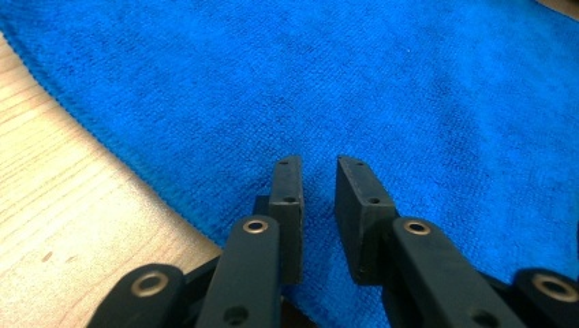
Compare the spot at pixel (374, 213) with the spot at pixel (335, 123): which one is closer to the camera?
the spot at pixel (374, 213)
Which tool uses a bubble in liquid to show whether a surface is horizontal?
A spirit level
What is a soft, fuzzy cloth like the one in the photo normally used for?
It is normally used for wiping, drying or dusting surfaces.
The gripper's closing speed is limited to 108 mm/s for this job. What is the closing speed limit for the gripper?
The gripper's closing speed is limited to 108 mm/s.
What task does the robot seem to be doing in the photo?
Probably handling or folding a cloth
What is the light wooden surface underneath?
The light wooden surface is under the blue cloth.
